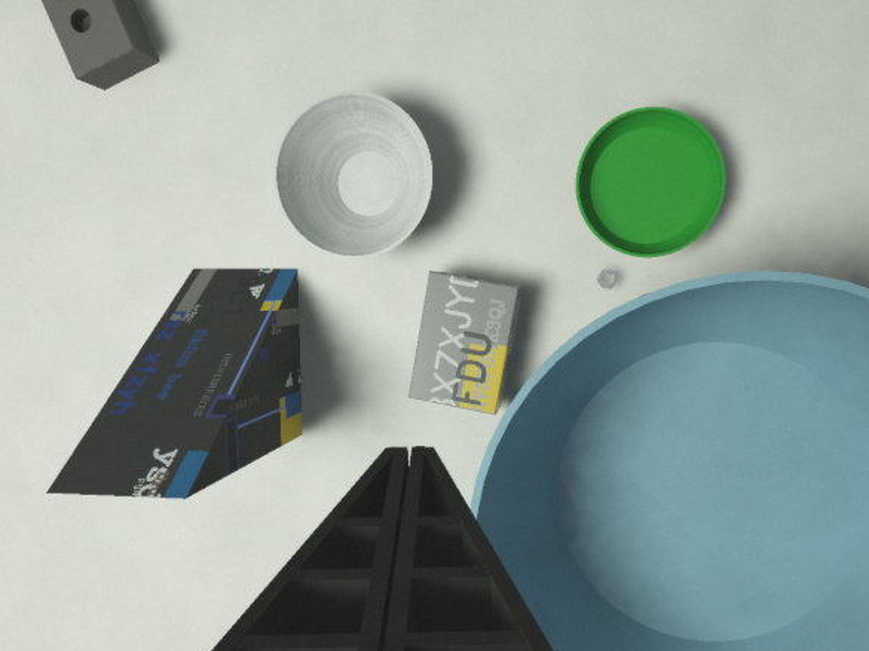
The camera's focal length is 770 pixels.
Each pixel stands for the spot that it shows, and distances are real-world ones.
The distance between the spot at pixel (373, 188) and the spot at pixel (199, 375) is 13.3 cm.
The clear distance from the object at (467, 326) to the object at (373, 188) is 2.0 cm.
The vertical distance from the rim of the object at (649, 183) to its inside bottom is 1.3 cm.
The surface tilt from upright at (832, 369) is 31°.
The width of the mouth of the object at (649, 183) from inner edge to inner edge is 6.9 cm.
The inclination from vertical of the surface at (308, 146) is 36°.
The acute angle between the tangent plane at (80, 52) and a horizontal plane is 0°.
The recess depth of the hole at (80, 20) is 0.9 cm.
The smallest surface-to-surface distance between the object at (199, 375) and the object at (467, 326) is 6.7 cm.
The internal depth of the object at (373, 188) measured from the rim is 3.0 cm.
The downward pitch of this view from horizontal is 79°.
